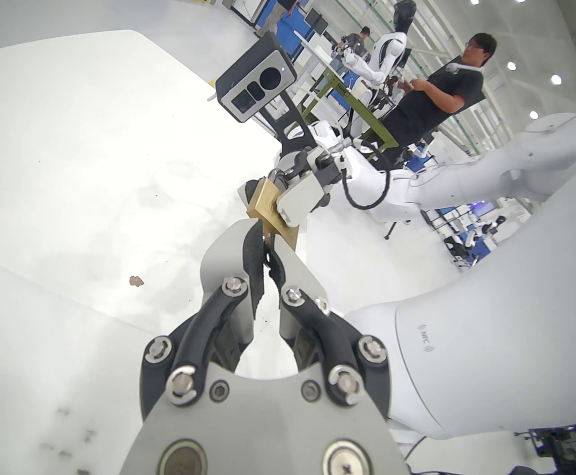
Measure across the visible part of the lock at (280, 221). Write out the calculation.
Actual size ≈ 4.3 cm
Endpoints: (254, 191), (296, 239)
Size in the image = √((296 - 254)² + (239 - 191)²) = 64 px
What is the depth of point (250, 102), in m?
0.189
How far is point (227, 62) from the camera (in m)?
2.663
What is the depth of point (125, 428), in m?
0.160
